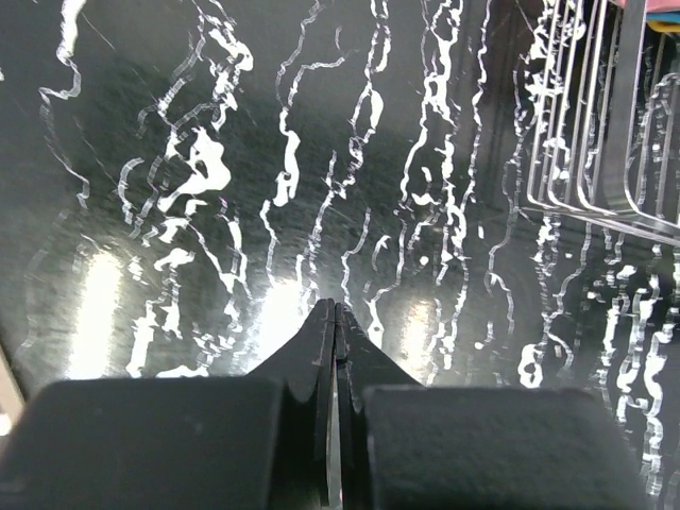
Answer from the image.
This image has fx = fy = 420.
estimated depth of point (427, 209): 32.7 cm
distance from camera to point (380, 151): 31.1 cm
point (39, 460) to point (283, 75) dist: 29.1 cm
